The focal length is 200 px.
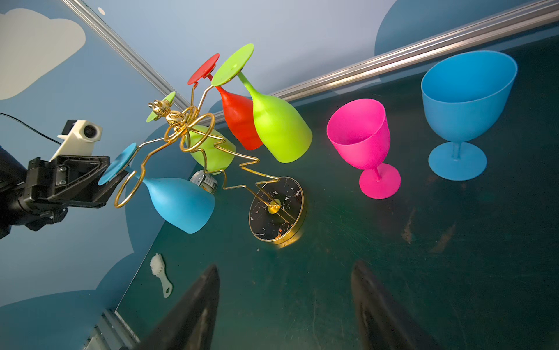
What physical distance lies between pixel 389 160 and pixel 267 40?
43.1 centimetres

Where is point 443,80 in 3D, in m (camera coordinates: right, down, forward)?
(0.223, -0.102, 0.270)

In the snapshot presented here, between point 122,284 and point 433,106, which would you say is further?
point 122,284

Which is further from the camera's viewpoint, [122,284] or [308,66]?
[122,284]

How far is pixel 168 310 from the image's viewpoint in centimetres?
50.7

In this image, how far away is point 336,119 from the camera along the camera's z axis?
318 millimetres

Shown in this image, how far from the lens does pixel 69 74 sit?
2.032 feet

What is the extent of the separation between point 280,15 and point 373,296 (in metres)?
0.564

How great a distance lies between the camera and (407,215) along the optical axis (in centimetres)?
33.0

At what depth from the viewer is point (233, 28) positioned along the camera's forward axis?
0.547 meters

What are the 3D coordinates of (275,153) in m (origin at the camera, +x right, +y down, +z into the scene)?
(-0.010, -0.010, 0.341)

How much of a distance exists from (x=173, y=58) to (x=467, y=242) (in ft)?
2.934

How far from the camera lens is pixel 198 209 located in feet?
1.203

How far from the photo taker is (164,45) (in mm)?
667

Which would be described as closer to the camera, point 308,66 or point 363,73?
point 363,73

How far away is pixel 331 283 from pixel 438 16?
1.736 feet

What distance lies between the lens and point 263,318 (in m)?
0.368

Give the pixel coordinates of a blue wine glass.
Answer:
(178,200)
